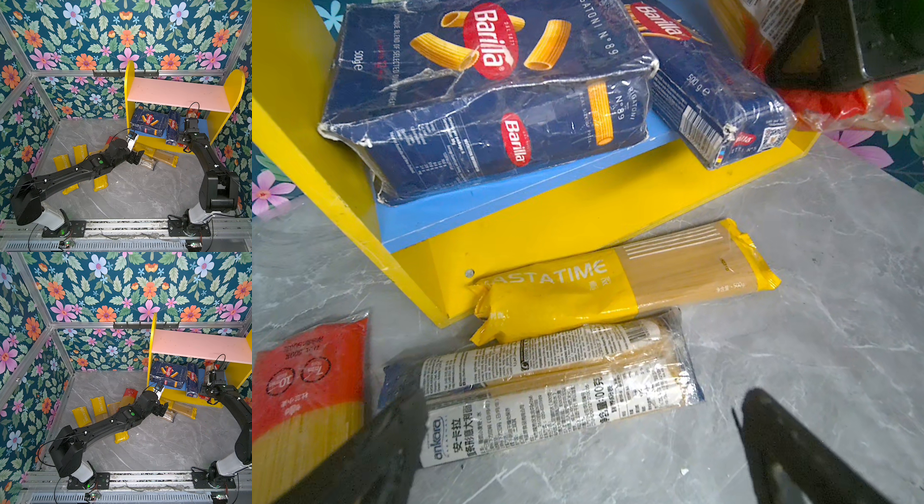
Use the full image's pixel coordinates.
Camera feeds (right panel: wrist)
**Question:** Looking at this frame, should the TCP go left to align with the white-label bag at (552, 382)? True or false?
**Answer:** true

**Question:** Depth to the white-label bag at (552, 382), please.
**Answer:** The photo places the white-label bag at (552, 382) at a depth of 0.270 meters.

